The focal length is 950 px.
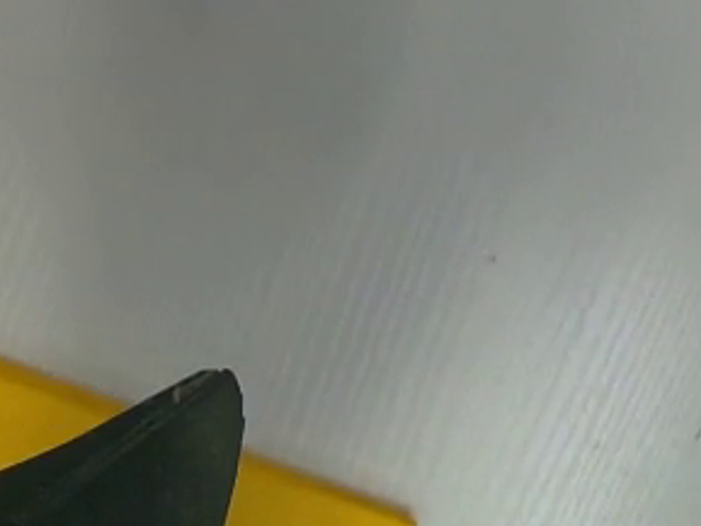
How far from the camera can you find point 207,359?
0.851 ft

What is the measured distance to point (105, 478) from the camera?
0.106 m

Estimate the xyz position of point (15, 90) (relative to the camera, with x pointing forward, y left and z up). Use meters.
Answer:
(0.243, 0.079, 0.042)

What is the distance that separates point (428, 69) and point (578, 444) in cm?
11.7

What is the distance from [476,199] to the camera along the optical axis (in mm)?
255

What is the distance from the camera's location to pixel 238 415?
157 millimetres

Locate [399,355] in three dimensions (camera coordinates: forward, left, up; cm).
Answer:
(26.2, -1.4, -2.5)

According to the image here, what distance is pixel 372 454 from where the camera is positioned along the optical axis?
0.268 meters

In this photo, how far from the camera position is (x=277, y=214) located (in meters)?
0.253

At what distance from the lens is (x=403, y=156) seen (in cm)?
25.2

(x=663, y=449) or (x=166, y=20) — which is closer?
(x=166, y=20)

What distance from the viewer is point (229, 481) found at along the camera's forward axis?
14.9cm

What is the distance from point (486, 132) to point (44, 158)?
111 millimetres

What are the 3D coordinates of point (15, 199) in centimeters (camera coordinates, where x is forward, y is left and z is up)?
(24.9, 8.1, 1.5)

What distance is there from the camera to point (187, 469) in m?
0.131

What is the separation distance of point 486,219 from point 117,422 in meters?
0.152

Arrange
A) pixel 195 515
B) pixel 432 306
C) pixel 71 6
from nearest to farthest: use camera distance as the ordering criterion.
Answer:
pixel 195 515
pixel 71 6
pixel 432 306

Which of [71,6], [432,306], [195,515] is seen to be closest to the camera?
[195,515]

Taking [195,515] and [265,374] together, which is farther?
[265,374]

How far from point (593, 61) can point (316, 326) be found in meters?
0.103

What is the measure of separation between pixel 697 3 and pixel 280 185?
12.3 centimetres
